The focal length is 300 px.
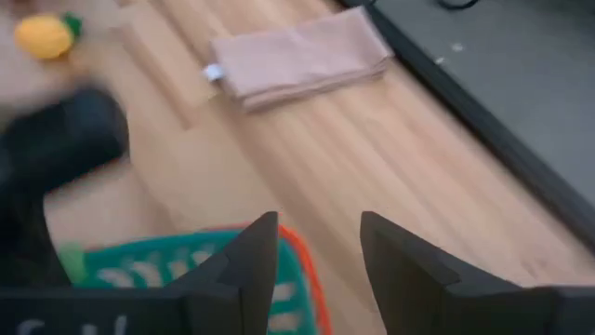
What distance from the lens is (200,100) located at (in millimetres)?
390

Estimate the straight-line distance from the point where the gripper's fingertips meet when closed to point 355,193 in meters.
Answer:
0.263

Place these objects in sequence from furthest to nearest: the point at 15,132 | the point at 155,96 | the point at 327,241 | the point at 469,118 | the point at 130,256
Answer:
1. the point at 469,118
2. the point at 155,96
3. the point at 327,241
4. the point at 130,256
5. the point at 15,132

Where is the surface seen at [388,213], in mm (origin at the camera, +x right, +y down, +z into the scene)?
(111, 53, 359)

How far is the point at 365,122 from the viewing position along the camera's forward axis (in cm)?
40.7

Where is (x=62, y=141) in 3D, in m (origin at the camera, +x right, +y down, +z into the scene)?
(-0.069, -0.008, 0.088)

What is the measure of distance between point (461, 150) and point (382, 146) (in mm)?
112

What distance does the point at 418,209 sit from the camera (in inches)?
14.38

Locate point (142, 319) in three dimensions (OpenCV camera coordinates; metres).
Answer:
(-0.018, 0.017, 0.035)

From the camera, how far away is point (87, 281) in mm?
269

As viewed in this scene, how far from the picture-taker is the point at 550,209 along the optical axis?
0.381 metres

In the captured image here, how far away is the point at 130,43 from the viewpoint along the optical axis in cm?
41.5

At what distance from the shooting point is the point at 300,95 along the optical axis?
0.406 metres

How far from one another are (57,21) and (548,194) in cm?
65.6

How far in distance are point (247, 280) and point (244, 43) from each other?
1.353 feet

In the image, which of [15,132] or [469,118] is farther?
[469,118]

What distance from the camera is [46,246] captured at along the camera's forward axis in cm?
13.4

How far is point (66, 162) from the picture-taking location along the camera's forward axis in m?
0.090

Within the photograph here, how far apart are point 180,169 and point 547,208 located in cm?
46.3

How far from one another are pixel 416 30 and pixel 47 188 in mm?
673

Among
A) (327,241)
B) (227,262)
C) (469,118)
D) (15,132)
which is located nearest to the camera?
(227,262)

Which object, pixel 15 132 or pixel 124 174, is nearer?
pixel 15 132

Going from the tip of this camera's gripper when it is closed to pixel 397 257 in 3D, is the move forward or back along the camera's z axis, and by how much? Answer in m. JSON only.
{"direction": "back", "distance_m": 0.032}

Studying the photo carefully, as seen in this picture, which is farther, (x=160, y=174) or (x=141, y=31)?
(x=141, y=31)

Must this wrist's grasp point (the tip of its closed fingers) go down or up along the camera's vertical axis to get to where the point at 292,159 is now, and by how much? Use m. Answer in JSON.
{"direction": "up", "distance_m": 0.031}

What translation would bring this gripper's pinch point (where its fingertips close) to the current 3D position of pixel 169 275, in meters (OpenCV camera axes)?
(-0.133, 0.085, 0.182)

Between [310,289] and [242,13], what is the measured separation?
41.5 cm
